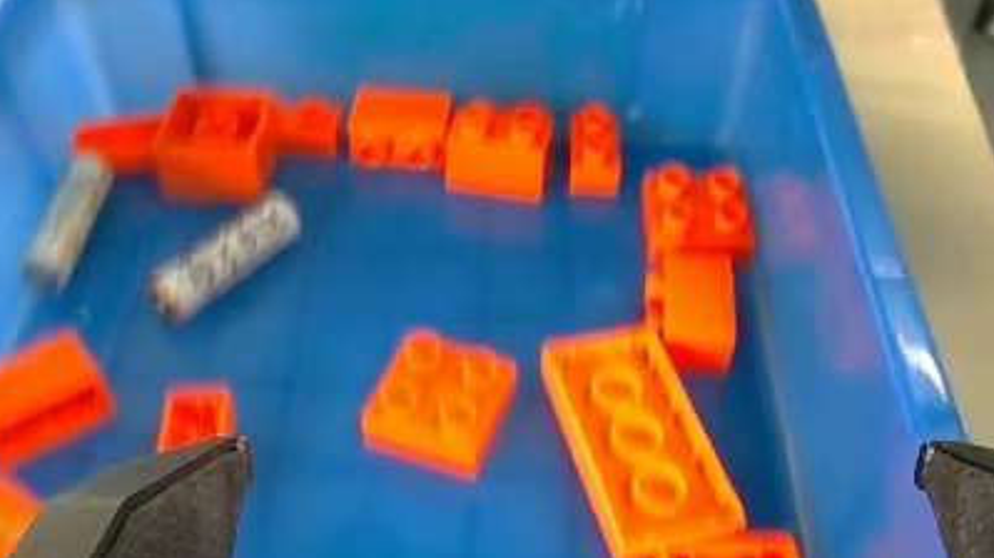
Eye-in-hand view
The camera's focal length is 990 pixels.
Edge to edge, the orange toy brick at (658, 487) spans 0.031 m.
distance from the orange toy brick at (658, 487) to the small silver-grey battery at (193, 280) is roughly 0.137 m
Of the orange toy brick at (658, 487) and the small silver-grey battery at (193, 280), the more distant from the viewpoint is the small silver-grey battery.
